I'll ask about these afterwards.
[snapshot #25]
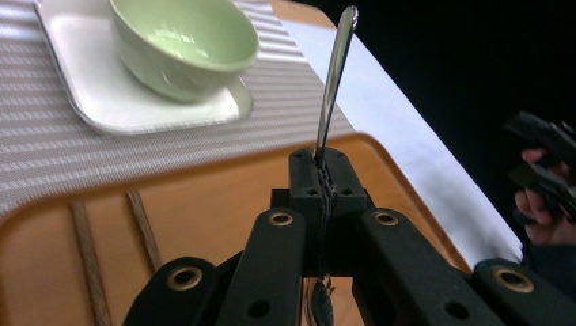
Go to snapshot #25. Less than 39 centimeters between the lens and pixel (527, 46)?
No

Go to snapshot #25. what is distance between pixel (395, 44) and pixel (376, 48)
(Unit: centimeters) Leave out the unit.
8.8

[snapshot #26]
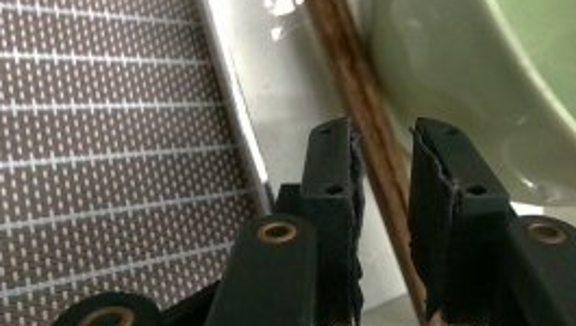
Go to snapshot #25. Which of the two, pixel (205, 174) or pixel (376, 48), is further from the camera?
pixel (376, 48)

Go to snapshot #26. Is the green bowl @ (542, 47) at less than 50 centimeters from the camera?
Yes

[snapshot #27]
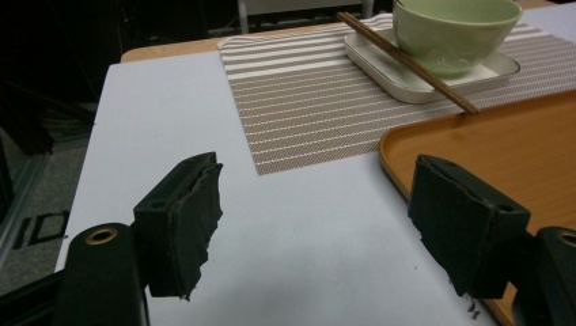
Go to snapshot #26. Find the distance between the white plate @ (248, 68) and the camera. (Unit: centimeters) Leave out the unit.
14.0

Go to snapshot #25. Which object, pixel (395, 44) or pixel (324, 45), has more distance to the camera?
pixel (395, 44)

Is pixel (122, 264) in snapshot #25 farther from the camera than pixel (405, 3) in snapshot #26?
Yes

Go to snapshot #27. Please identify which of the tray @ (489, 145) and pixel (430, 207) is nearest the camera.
pixel (430, 207)

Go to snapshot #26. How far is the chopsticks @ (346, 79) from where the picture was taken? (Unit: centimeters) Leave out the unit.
12.9

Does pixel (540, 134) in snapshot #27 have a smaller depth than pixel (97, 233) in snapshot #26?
No

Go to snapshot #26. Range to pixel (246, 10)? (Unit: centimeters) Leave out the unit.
14.8

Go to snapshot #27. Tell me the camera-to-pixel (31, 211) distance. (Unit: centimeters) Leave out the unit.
96.8

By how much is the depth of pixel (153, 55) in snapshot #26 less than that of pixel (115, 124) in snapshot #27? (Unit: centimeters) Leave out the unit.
14.0

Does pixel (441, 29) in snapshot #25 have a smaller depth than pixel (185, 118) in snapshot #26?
No

